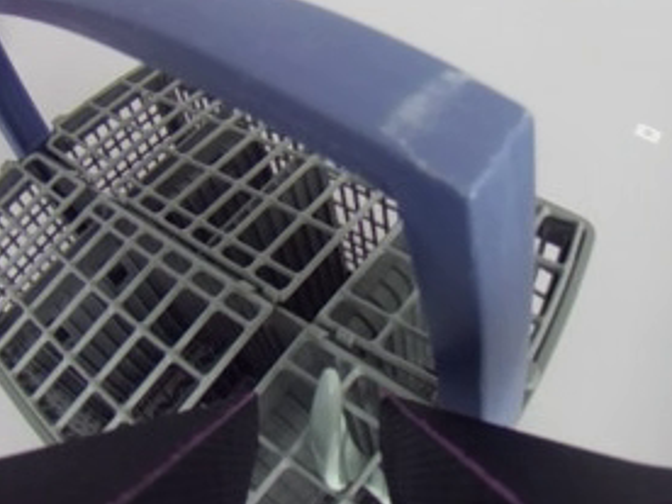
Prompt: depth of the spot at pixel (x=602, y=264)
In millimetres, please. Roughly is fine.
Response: About 282 mm

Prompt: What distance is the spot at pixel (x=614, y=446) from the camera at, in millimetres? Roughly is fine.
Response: About 222 mm

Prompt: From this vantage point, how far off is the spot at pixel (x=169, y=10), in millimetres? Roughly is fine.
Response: About 72 mm

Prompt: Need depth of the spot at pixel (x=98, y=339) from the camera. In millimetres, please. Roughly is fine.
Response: About 155 mm

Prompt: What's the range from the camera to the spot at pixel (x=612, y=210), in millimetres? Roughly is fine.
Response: About 303 mm

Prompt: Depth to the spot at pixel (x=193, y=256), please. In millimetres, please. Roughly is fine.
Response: About 167 mm

